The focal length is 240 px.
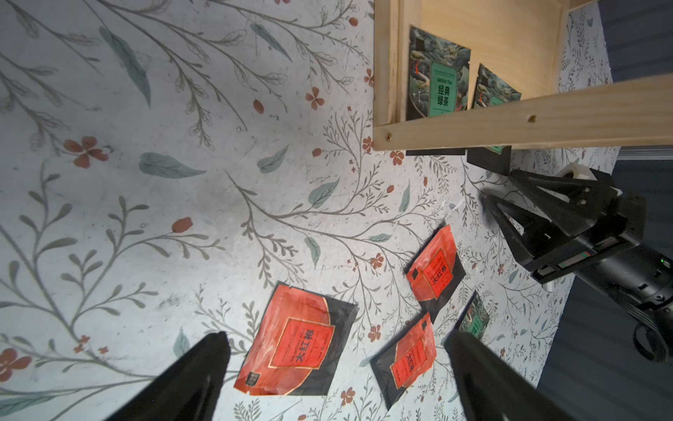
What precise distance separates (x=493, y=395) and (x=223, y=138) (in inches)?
6.64

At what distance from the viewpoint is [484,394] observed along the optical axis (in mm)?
75

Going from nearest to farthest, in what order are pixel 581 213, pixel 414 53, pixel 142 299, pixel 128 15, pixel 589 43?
pixel 128 15
pixel 142 299
pixel 414 53
pixel 581 213
pixel 589 43

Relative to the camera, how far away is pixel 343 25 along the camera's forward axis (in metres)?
0.176

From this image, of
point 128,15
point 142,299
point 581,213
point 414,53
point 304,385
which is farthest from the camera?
point 581,213

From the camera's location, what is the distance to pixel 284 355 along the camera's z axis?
190 mm

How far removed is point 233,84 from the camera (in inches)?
5.75

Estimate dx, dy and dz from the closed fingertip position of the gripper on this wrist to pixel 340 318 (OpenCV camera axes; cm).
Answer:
(0.4, 4.2, 11.9)

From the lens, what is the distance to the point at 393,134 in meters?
0.181

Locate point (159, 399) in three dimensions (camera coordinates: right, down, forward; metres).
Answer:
(-0.047, 0.047, 0.062)

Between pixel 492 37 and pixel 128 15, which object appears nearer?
pixel 128 15

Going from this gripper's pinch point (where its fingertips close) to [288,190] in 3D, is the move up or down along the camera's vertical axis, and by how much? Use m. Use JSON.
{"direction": "up", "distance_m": 0.064}

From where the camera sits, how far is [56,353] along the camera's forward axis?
123 mm

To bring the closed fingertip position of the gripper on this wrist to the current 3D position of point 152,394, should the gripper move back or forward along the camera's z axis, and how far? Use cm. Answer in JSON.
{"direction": "back", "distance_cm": 3.2}

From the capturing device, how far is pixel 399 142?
0.579 feet

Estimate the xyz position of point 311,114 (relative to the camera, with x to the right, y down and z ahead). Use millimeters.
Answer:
(-18, -66, 174)

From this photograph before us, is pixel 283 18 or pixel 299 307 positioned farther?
pixel 299 307

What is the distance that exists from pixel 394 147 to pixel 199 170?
0.136 metres

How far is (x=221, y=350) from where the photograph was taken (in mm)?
92

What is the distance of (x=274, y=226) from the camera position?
0.172 meters

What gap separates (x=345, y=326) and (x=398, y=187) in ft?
0.434

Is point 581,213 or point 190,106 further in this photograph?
point 581,213

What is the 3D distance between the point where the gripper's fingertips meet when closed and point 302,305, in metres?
0.102

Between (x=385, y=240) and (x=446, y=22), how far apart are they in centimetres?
18.6

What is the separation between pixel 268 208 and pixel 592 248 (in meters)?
0.295

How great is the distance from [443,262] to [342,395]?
0.170 meters

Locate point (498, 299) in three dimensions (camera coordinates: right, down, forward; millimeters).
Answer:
(259, 133, 376)
